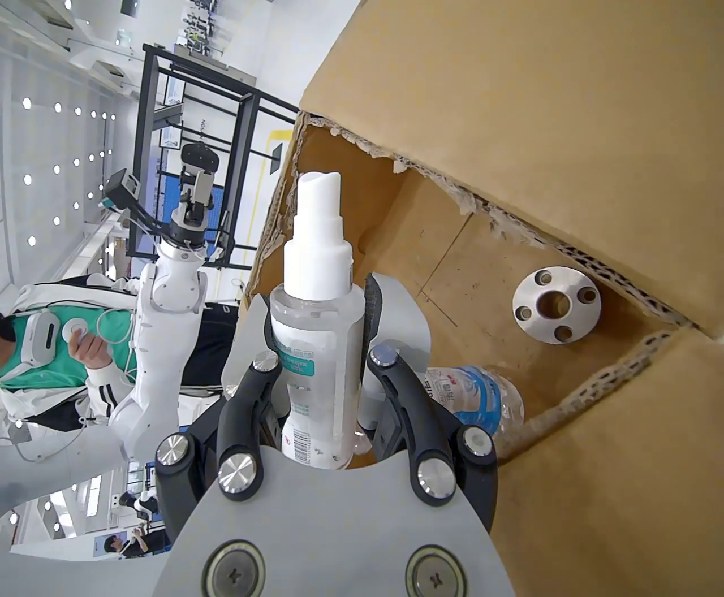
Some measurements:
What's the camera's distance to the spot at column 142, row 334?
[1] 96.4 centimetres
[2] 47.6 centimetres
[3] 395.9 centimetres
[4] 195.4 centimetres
2
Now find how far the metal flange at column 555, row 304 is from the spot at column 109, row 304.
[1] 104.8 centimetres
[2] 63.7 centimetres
1
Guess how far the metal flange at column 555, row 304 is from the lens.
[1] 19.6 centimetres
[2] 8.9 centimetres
1
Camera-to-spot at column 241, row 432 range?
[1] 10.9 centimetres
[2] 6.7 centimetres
2
